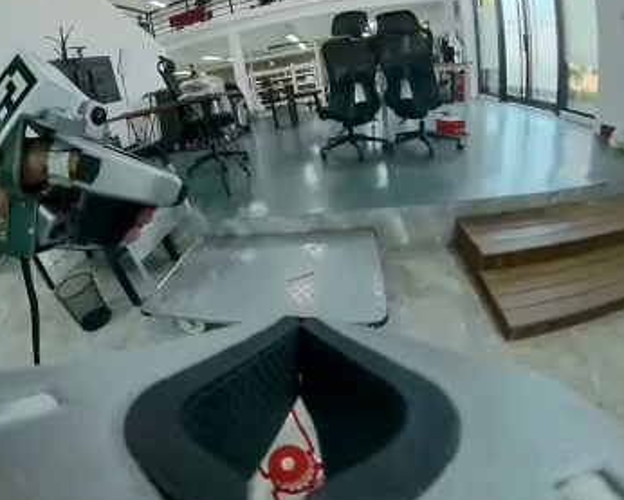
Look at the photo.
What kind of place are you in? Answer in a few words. An open office or workshop space
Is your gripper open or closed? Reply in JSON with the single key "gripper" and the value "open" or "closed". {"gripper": "closed"}
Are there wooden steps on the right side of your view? Yes, there are brown wooden steps on the right.
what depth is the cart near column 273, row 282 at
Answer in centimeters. 125 cm.
